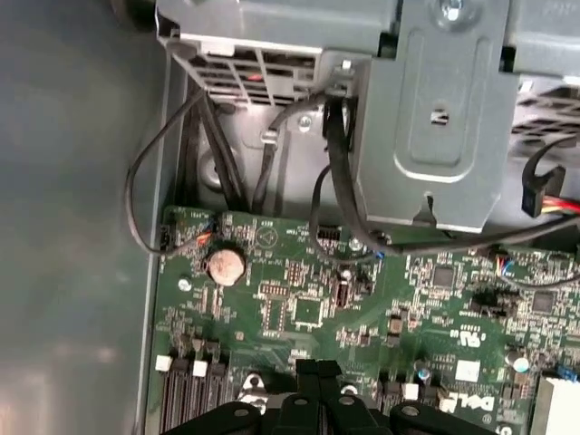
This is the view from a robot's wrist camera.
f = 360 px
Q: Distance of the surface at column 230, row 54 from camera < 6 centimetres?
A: No
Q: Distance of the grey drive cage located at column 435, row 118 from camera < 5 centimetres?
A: No
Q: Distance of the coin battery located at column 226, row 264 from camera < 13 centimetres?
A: No
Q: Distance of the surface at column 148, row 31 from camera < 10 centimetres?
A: No
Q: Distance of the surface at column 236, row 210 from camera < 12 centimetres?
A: No
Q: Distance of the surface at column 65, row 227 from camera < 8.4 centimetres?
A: No
